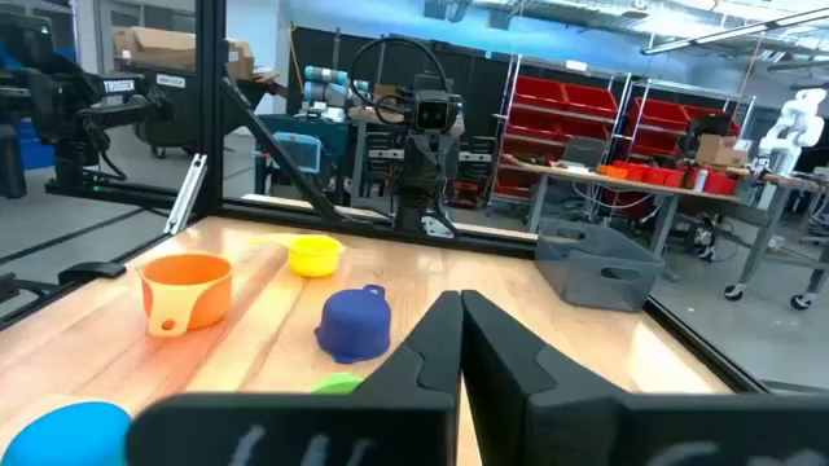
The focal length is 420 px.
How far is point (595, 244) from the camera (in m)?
0.725
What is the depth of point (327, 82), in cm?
248.0
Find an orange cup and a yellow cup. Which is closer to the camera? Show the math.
Orange cup: pixel (176, 303), depth ≈ 37.0 cm
Yellow cup: pixel (315, 250), depth ≈ 58.2 cm
Comparison: 37.0 < 58.2
Closer to the camera: orange cup
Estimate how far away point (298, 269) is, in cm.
55.9
